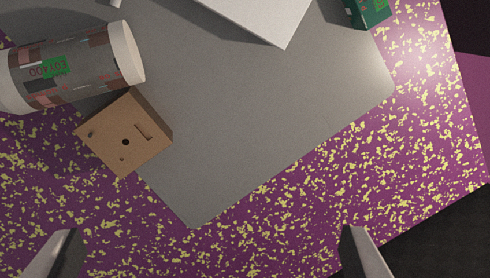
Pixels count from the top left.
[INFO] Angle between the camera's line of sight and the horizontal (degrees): 67°
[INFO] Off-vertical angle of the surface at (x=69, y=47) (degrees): 50°
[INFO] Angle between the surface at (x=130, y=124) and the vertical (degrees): 89°
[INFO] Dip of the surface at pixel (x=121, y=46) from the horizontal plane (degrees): 18°
